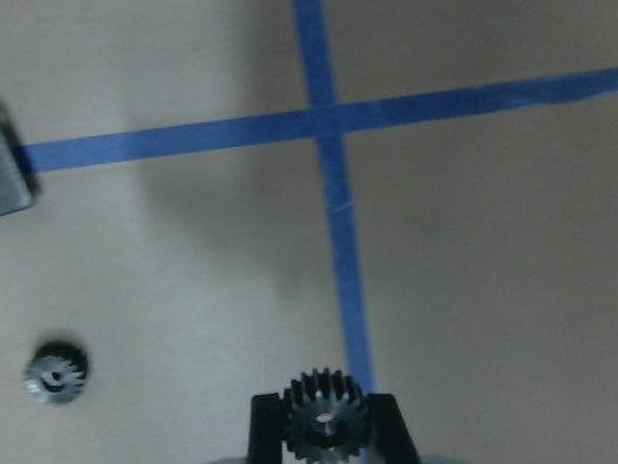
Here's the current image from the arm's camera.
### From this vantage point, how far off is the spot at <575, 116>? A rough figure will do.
Measured from the camera, the spot at <575, 116> is 22 centimeters away.

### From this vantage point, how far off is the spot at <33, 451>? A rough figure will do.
Measured from the camera, the spot at <33, 451> is 24 centimeters away.

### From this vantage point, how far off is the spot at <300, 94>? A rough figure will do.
Measured from the camera, the spot at <300, 94> is 21 centimeters away.

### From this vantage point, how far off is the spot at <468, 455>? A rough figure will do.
Measured from the camera, the spot at <468, 455> is 26 centimeters away.

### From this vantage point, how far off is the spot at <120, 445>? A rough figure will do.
Measured from the camera, the spot at <120, 445> is 24 centimeters away.

